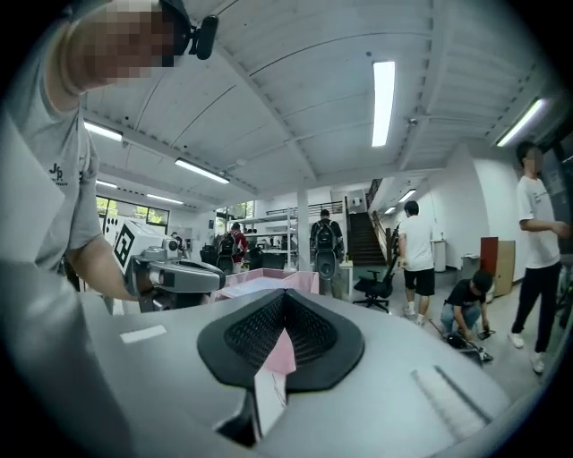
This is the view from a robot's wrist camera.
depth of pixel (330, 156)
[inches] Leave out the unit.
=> 99.3
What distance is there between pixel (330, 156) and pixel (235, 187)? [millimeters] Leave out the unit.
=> 2806
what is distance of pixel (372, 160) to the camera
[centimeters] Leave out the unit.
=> 252.0
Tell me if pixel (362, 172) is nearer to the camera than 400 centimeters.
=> yes
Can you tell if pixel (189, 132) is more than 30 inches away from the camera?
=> yes
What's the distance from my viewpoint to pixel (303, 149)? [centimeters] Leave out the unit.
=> 235.5
